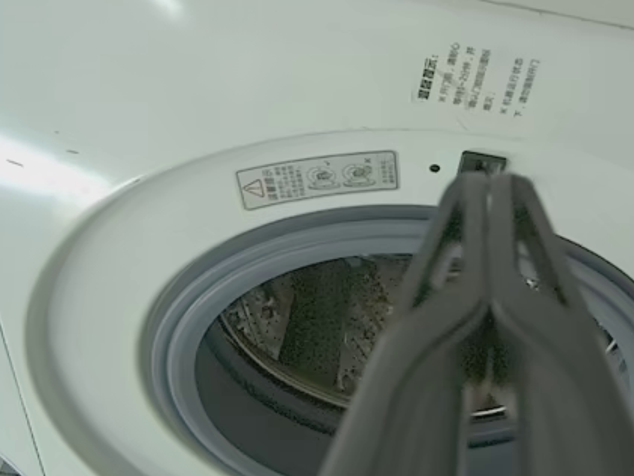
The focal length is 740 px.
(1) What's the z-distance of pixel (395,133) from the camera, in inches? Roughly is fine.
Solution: ~13 in
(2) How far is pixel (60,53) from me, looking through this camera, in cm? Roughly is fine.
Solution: ~32 cm
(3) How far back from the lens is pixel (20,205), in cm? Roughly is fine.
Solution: ~39 cm
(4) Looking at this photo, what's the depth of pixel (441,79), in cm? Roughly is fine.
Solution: ~30 cm
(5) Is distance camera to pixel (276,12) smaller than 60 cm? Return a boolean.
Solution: True
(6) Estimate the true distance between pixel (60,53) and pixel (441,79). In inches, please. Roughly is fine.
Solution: ~6 in
